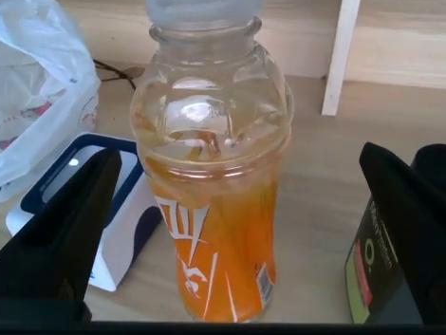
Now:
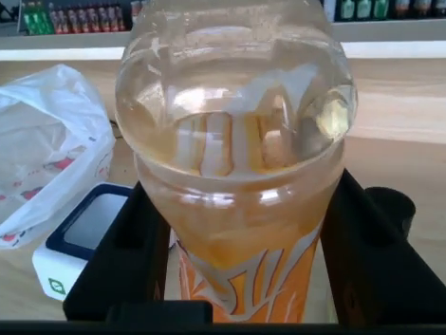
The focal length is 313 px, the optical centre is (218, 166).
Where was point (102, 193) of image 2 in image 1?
[85, 145]
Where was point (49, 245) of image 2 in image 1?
[24, 206]
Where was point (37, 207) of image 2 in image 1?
[12, 160]
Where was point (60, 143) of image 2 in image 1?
[39, 87]
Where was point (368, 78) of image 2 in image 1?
[400, 11]
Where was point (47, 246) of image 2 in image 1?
[22, 207]
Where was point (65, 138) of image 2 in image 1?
[44, 80]
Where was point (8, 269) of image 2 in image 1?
out of view
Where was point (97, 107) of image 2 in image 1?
[76, 41]
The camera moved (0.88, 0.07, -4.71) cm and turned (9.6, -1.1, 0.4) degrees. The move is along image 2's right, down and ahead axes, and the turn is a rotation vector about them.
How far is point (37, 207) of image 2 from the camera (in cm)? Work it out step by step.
In image 1: (12, 160)
Lens distortion: small
Corrected for the turn = (12, 160) rotated by (-9.6, 1.1, -0.4) degrees = (18, 214)
Disparity in x = 18 - 37 = -19 px
Pixels from centre = 18 - 218 = -200 px
Depth = (focal length * move right - pixels from centre * move ahead) / disparity = (313 * 0.88 - (-200) * (-4.71)) / (-19) = (275.44 - 942) / (-19) = -666.56 / (-19) = 35.1 cm
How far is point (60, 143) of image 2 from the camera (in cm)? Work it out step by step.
In image 1: (39, 87)
Lens distortion: small
Corrected for the turn = (39, 87) rotated by (-9.6, 1.1, -0.4) degrees = (51, 143)
Disparity in x = 51 - 60 = -9 px, too small to triangulate
Depth by eye ~ 56.0 cm
